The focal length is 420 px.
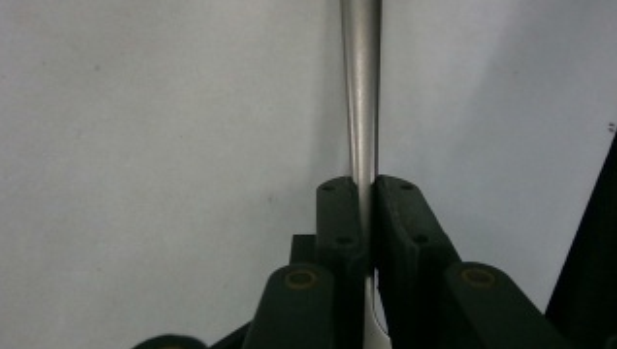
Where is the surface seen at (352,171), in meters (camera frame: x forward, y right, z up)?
(0.100, 0.011, 0.001)

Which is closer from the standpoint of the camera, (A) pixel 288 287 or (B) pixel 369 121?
(A) pixel 288 287

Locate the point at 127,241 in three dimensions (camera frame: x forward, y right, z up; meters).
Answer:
(0.109, -0.046, -0.017)

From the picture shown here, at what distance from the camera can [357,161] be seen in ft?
0.321

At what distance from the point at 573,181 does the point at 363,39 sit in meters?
0.078

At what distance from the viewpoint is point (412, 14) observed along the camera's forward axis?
12.0cm

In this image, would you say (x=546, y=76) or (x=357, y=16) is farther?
(x=546, y=76)

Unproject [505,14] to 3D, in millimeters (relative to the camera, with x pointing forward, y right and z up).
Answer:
(123, 59, 48)

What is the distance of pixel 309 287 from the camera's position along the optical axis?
65mm

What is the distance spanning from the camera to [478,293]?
0.199 feet

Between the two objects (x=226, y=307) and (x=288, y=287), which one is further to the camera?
(x=226, y=307)

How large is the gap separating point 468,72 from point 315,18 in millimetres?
47

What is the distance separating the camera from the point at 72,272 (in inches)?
4.25

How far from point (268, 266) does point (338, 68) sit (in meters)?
0.057

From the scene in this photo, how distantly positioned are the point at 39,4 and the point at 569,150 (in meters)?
0.152

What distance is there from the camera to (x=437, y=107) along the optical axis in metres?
0.119

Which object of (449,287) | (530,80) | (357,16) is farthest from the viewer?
(530,80)

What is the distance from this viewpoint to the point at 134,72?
0.367ft

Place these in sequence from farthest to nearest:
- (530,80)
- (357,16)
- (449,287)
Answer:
(530,80) > (357,16) > (449,287)

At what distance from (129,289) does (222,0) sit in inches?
3.15

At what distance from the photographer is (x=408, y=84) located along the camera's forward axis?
11.9 centimetres

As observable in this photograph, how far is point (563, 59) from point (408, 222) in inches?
3.39

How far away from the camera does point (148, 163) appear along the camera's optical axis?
111 mm
